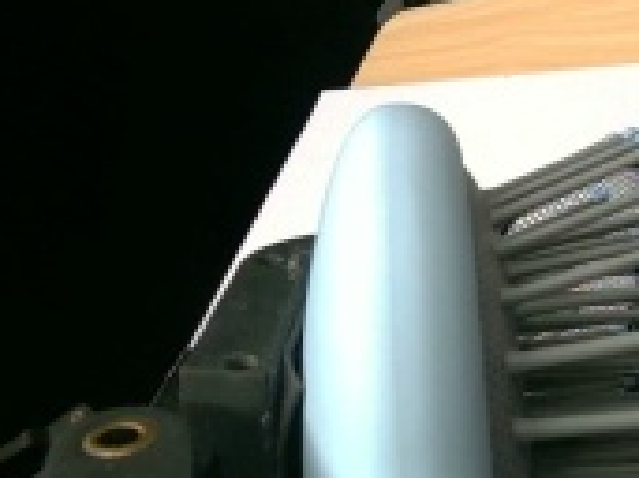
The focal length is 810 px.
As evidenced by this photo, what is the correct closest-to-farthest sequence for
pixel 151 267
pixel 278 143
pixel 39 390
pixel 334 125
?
1. pixel 334 125
2. pixel 39 390
3. pixel 151 267
4. pixel 278 143

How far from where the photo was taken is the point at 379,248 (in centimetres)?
8.0

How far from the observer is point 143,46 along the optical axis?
1.323m

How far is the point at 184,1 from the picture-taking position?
1.366 m

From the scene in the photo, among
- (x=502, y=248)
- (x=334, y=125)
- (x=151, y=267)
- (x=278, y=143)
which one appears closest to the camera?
(x=502, y=248)

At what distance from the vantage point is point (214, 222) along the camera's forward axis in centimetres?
144.0

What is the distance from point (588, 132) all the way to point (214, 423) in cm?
40.1

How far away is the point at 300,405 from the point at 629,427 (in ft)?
0.110

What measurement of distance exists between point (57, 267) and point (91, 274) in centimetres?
5.5

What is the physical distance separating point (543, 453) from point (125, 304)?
1295 mm

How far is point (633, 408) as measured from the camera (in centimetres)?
8.1

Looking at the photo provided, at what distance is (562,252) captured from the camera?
93 mm

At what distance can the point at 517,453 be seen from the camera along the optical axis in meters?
0.081

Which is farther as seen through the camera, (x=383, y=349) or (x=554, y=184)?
(x=554, y=184)

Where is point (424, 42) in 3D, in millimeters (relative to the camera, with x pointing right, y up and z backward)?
(85, 156, -644)

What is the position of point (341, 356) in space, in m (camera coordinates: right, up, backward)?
(0.002, -0.011, -0.075)

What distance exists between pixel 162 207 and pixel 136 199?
0.048 m

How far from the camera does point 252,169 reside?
1.486 m

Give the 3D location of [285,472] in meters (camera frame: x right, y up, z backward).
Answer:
(-0.003, -0.022, -0.078)

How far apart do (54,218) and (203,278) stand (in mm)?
285

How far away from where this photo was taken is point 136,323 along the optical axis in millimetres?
1350

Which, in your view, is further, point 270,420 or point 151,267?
point 151,267
